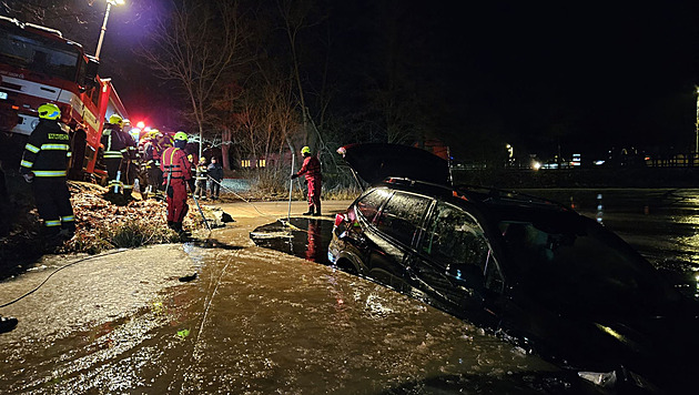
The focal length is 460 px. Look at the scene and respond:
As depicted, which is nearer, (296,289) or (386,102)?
(296,289)

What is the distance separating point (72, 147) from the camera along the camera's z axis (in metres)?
10.6

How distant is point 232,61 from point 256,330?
2100 cm

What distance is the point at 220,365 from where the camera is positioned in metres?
3.21

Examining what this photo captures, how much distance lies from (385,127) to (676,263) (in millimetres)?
21612

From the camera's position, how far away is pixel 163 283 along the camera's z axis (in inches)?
209

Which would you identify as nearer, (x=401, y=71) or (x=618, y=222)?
(x=618, y=222)

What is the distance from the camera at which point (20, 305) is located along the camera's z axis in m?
4.48

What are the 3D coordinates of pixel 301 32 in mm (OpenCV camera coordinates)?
(-2671, -9117, 25406)

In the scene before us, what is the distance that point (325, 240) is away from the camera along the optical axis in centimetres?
898

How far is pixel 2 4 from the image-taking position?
37.5ft

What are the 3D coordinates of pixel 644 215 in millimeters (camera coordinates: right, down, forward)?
(8802, 547, 13719)

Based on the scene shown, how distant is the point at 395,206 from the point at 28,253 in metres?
5.39

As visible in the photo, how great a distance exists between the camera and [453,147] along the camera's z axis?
109 feet

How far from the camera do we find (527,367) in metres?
3.02

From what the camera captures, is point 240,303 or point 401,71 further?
point 401,71

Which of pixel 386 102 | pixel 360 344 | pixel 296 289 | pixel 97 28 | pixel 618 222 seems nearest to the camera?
pixel 360 344

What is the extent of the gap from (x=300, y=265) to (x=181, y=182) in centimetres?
373

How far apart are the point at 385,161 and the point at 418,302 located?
9.47ft

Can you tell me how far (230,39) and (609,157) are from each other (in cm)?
3682

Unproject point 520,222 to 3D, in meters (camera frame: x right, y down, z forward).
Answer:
(1.34, 0.20, 3.60)

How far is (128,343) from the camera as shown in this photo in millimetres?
3611

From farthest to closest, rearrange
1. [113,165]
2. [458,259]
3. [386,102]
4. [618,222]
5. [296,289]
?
[386,102] → [113,165] → [618,222] → [296,289] → [458,259]
